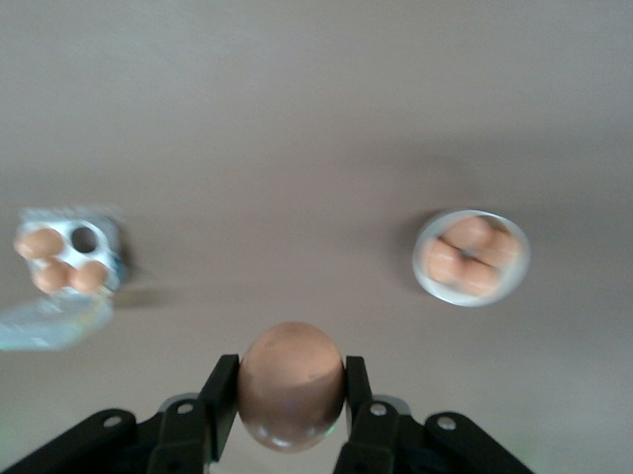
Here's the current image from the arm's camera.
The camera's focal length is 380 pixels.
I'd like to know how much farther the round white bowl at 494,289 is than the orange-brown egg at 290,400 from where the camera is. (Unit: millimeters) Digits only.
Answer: 308
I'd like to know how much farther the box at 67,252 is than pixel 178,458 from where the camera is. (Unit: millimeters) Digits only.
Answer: 372
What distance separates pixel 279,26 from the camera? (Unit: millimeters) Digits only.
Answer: 396
